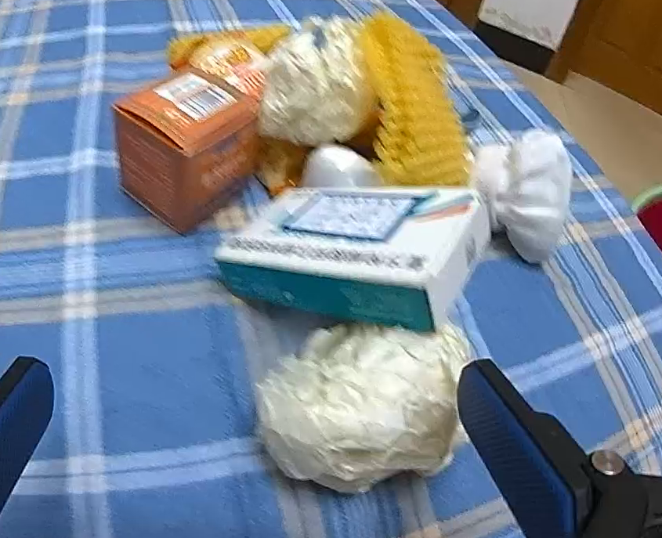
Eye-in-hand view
The point at x=640, y=65 lies at roughly 1758 mm from the camera.
Weighing the point at x=139, y=359 against the point at x=298, y=465 for camera distance, the nearer is the point at x=298, y=465.
The estimated depth of the point at x=488, y=150 from the camera is 218 mm.
